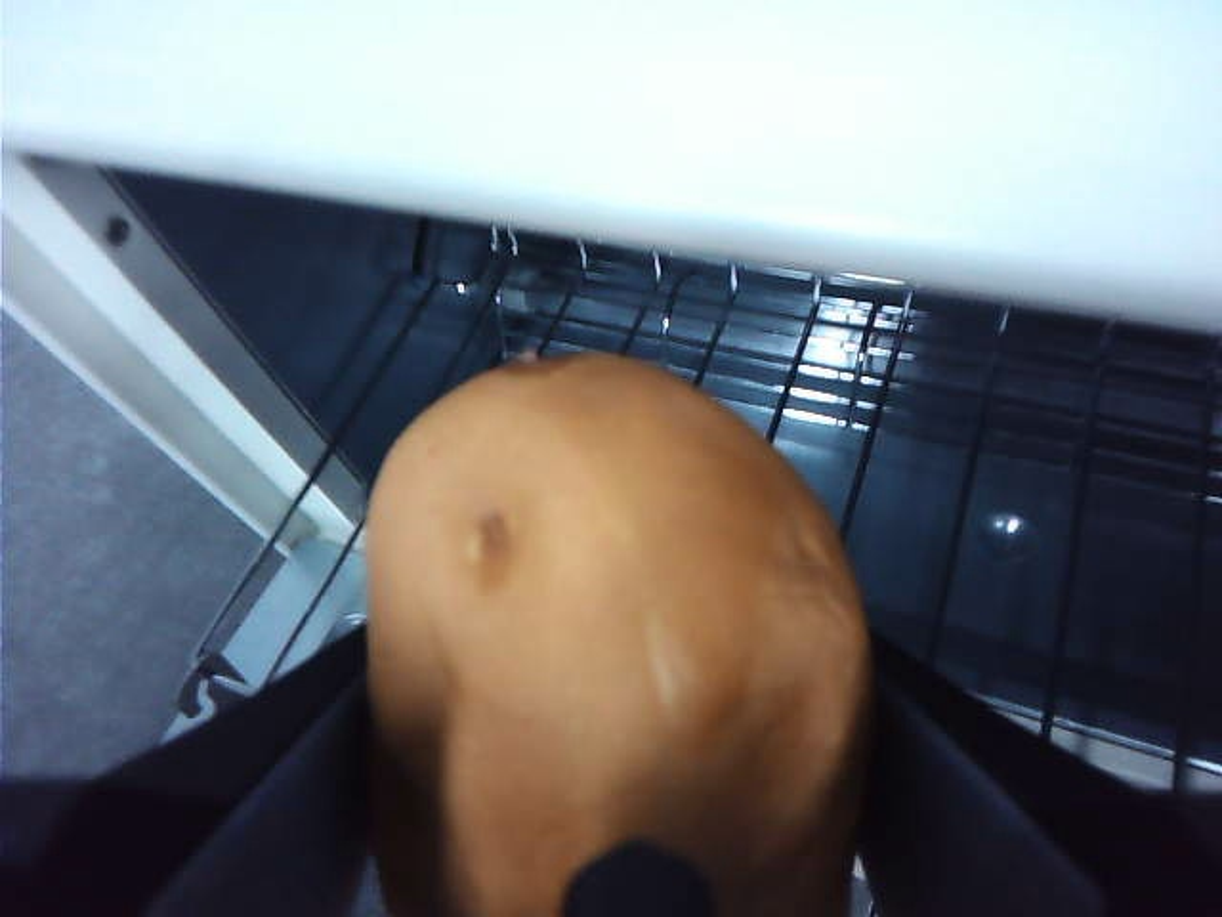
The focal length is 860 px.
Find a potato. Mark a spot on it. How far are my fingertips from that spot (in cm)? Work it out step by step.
Where the fingertips would meet: pixel (625, 622), depth: about 13.4 cm
Potato: pixel (611, 648), depth: about 7.5 cm
Ahead = object depth - fingertip depth = 7.5 - 13.4 = -5.9 cm
Right of the fingertips: about -0.1 cm
Down from the fingertips: about -0.9 cm
Distance = sqrt(ahead^2 + right^2 + down^2) = sqrt((-5.9)^2 + (-0.1)^2 + (-0.9)^2) = 6.0 cm
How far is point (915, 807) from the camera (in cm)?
9.9
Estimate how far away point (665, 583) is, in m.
0.077
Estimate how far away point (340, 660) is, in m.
0.106
